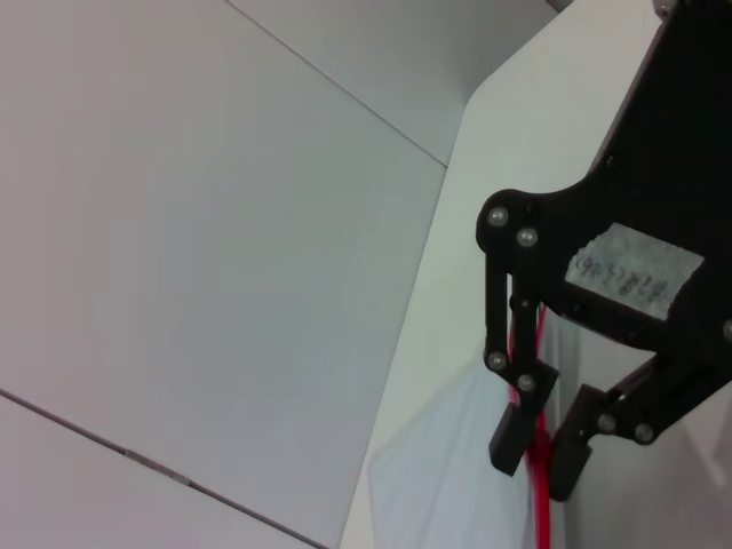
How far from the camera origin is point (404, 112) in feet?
2.257

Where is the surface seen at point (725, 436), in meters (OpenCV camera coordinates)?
(0.141, 0.061, 0.270)

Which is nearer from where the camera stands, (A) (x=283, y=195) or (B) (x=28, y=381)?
(B) (x=28, y=381)

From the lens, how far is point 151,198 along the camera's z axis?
19.68 inches

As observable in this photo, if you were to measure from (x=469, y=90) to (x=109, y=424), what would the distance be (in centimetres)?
50.9

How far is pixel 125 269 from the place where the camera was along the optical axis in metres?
0.471

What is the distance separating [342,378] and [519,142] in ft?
0.772

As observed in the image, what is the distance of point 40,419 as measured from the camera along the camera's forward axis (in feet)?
1.342

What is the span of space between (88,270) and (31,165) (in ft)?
0.258

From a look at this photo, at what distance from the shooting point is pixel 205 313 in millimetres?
493

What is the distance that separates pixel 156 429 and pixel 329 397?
0.136m

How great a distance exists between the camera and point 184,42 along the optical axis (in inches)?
22.32

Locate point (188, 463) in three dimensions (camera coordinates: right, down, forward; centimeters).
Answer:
(-10.9, 12.0, 44.9)

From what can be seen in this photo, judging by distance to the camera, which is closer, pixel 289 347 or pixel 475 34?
pixel 289 347

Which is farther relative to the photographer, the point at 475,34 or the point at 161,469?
the point at 475,34

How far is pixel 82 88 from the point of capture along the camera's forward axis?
0.501 metres

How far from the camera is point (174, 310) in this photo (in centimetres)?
48.0
